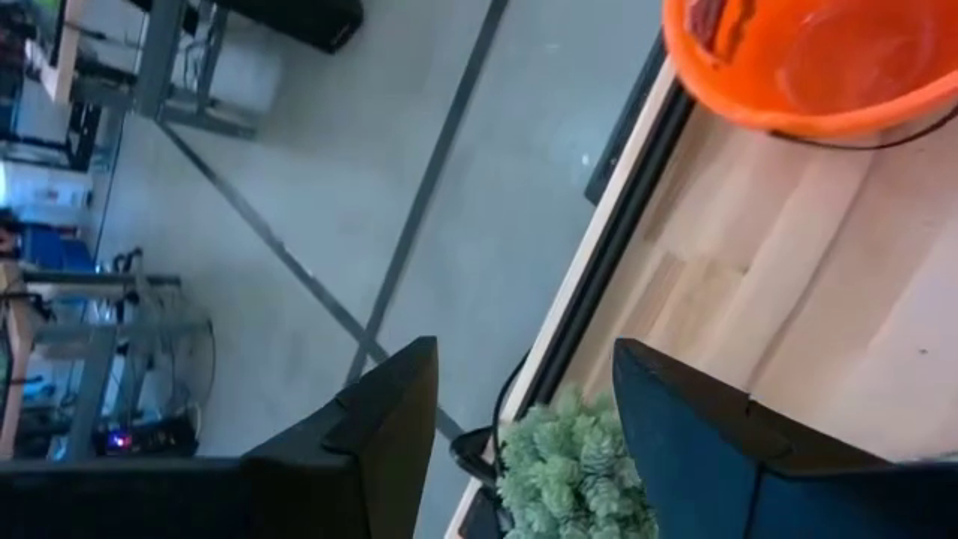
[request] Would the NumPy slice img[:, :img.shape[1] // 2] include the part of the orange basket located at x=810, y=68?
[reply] no
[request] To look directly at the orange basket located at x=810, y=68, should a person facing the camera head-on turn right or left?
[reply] left
